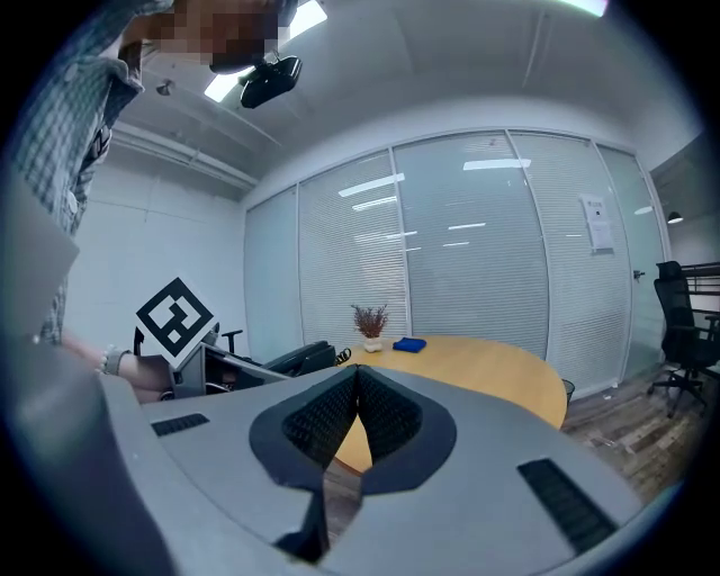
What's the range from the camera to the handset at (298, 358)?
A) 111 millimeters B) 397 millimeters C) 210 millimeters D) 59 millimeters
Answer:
C
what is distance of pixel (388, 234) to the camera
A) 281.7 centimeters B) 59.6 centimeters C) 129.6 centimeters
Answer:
C
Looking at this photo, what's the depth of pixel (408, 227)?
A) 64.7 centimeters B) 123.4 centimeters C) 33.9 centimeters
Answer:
B
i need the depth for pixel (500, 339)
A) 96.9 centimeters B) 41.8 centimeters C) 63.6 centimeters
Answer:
A
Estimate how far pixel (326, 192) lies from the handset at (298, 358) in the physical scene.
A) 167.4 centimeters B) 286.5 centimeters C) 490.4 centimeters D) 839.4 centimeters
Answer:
A
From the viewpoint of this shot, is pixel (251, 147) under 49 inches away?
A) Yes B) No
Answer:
B
